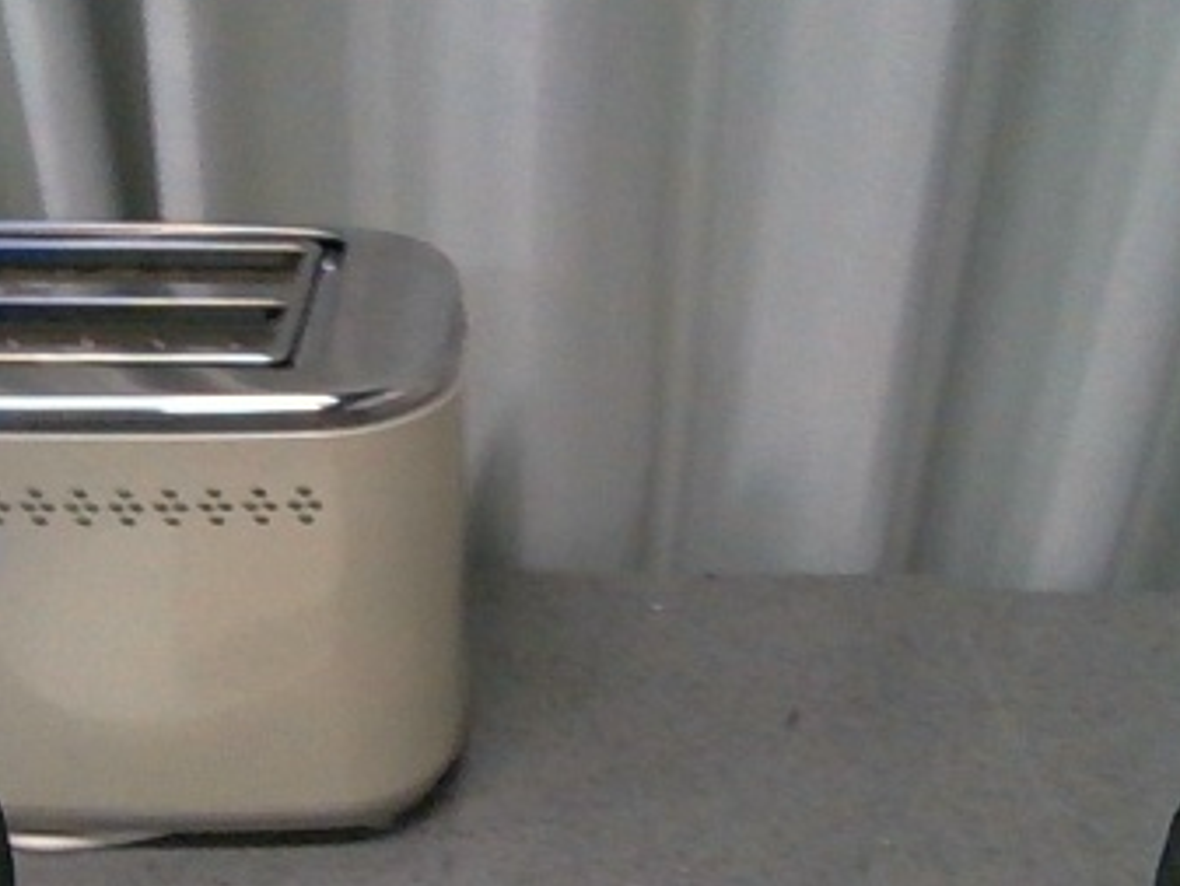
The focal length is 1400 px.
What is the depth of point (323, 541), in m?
0.427
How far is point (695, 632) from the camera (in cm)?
61.8
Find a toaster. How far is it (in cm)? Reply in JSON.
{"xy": [85, 506], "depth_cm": 41.7}
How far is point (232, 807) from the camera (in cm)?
48.2
